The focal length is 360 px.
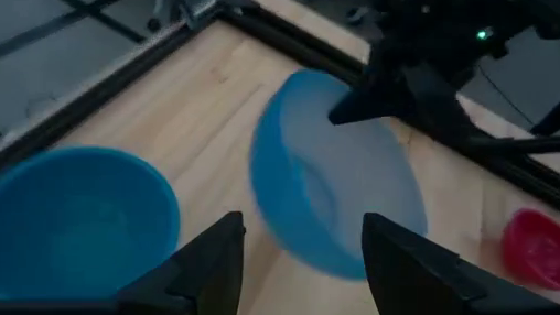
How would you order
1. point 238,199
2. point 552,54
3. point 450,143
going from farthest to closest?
point 552,54 → point 450,143 → point 238,199

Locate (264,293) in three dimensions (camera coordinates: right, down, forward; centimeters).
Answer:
(-1.6, 13.7, 35.4)

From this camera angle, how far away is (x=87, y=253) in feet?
1.046

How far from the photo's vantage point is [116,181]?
0.339 metres

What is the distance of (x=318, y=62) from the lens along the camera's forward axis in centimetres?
59.3

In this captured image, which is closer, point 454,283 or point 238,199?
point 454,283

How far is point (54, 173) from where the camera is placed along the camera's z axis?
0.312m

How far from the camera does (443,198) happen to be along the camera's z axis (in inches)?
20.54

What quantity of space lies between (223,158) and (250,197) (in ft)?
0.204

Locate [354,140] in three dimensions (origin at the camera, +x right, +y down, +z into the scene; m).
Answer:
(0.071, -0.016, 0.345)

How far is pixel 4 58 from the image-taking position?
4.780ft

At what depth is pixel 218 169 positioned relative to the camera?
1.402 ft

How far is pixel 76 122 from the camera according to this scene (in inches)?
15.90

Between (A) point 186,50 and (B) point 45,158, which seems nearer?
(B) point 45,158

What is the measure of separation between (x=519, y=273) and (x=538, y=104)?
2437 millimetres

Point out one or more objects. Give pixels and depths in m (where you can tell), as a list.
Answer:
- solid blue bowl (72, 221): 0.323 m
- translucent bowl (331, 177)

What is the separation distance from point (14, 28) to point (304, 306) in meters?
1.864

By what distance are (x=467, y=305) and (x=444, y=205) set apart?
0.504 m
